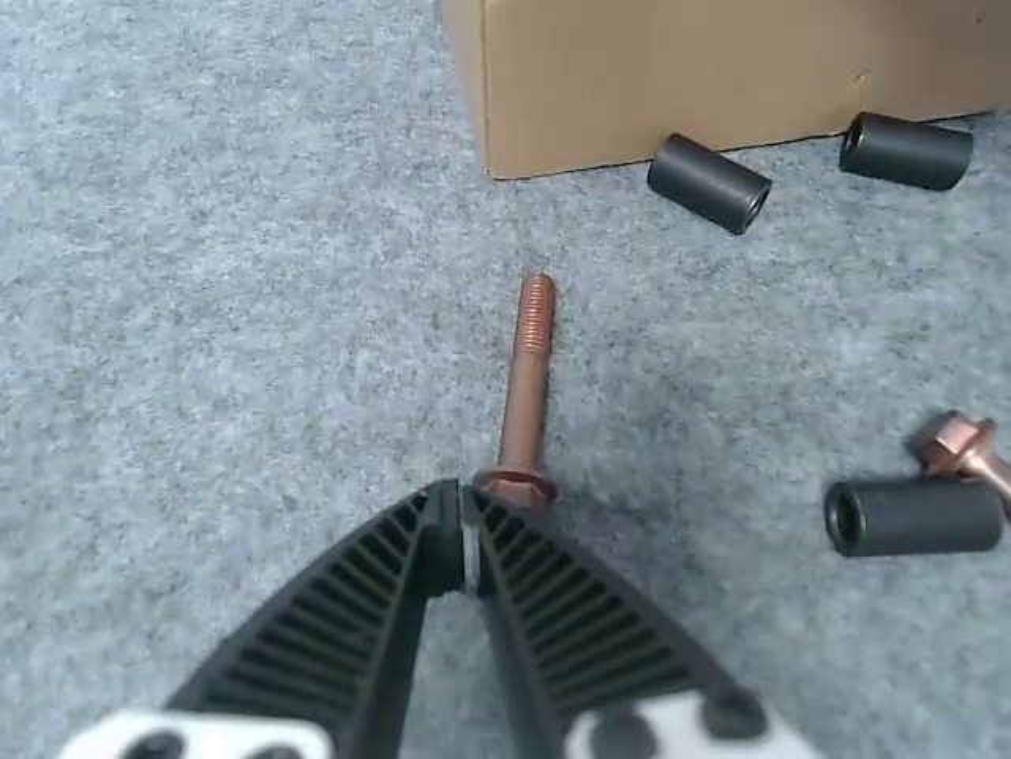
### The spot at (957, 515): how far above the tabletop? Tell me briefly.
It's 0.6 in up.

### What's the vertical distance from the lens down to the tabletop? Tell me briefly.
The camera is at 6.9 in.

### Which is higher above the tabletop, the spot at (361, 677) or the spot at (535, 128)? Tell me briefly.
It's the spot at (361, 677).

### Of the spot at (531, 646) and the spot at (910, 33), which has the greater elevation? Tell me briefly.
The spot at (531, 646) is higher.

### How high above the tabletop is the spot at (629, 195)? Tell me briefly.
Its height is 0.0 in.

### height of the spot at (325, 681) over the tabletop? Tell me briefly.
It's 3.3 in up.

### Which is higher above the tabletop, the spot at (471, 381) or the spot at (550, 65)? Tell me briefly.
It's the spot at (550, 65).

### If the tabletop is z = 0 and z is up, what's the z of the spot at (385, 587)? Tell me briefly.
Its height is 2.7 in.

